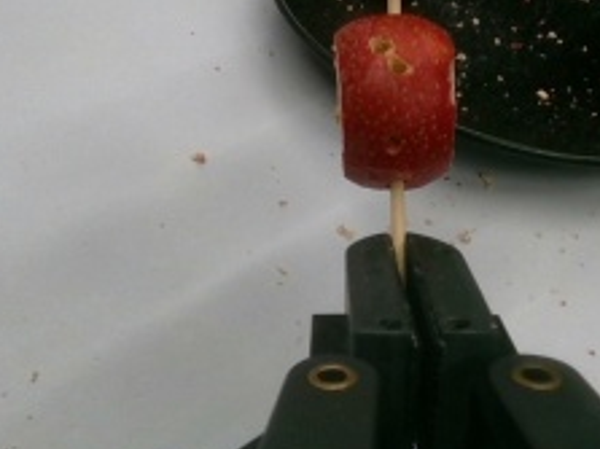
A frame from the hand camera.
[request] Is distance camera to the point at (165,90) smaller than 11 centimetres? True or false?
[reply] False.
[request] In terms of depth, which comes first from the camera: the point at (466,291) or the point at (184,4)? Tell me briefly.
[reply] the point at (466,291)
[request] Could you tell me how far apart the point at (469,240) and the point at (466,291) really are? Answer in a sentence.
[reply] My estimate is 10.3 centimetres.
[request] How much distance separates the camera from the point at (297,342)? Tell me briefly.
[reply] 15.5 centimetres from the camera.
[request] Estimate the camera's range to the point at (108,108). Answer in a sentence.
[reply] That's 20.6 centimetres.
[request] How far away does the point at (57,418) sit from the point where this was shot? Tell me briefly.
[reply] Looks like 13.8 centimetres.
[request] distance between the point at (297,342) and the point at (184,4)? Tell me briefly.
[reply] Close to 16.2 centimetres.
